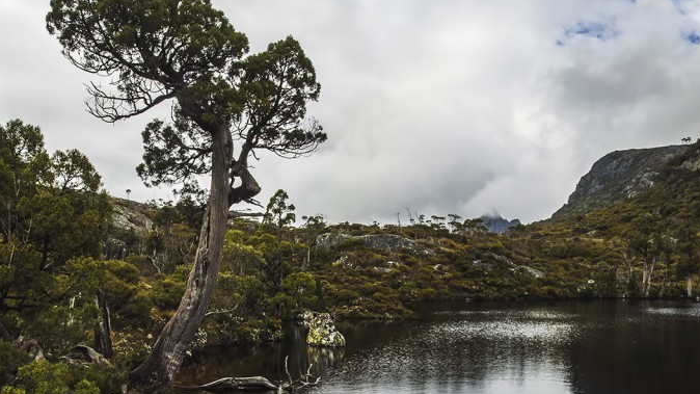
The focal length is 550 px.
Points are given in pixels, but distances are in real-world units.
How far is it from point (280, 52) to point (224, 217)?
29.6 ft

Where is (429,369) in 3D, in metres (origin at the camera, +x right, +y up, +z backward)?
(6.07, -13.22, -42.09)

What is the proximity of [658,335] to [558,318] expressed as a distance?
1656cm

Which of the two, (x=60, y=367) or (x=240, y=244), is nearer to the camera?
(x=60, y=367)

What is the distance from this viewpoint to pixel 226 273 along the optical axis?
4629 cm

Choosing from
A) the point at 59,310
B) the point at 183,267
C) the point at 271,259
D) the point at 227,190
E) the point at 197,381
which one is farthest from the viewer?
the point at 271,259

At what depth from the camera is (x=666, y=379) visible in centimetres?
3761

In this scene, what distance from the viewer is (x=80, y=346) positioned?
28863mm

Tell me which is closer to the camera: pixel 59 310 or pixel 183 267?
pixel 59 310

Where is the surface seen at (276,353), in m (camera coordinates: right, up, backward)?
(-6.36, -13.61, -47.57)

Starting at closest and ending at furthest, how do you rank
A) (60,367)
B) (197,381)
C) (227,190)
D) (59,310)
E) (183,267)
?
(60,367) < (59,310) < (227,190) < (197,381) < (183,267)

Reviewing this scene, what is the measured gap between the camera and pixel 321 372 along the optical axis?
40.2 meters

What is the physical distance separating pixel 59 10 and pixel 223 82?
852cm

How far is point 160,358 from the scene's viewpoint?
94.4 feet

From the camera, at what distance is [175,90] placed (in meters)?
27.8

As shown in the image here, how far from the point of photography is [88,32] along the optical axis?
27114 millimetres

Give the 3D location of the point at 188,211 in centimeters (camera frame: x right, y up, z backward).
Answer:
(-975, -89, -3323)

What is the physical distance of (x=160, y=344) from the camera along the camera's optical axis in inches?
1135

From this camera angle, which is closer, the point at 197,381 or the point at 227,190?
the point at 227,190

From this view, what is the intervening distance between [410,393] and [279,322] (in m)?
25.4

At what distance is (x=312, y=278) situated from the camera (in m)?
63.5

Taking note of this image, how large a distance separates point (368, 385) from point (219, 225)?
15.7 m

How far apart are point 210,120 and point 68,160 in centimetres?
714
